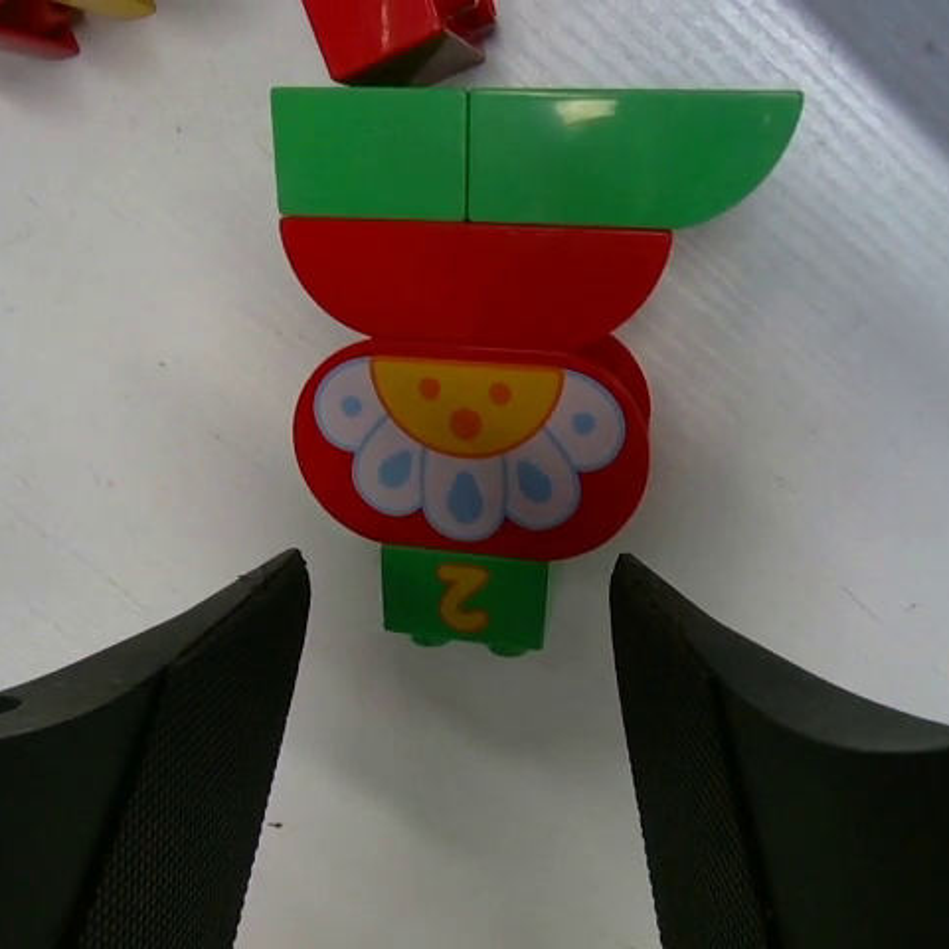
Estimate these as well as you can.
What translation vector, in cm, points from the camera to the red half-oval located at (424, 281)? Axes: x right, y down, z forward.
(-1.0, -3.3, 12.5)
